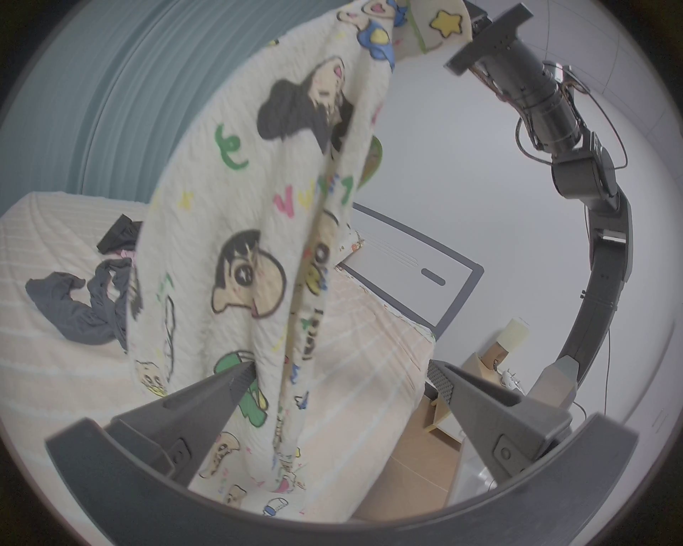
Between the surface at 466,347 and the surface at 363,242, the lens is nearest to the surface at 466,347.
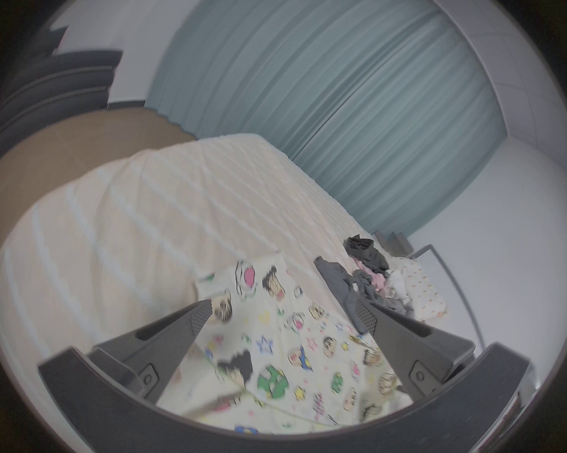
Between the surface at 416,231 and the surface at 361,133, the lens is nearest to the surface at 361,133.
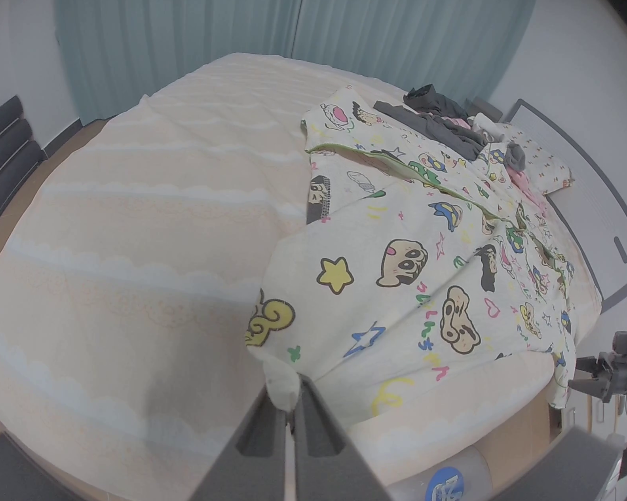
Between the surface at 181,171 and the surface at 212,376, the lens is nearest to the surface at 212,376.
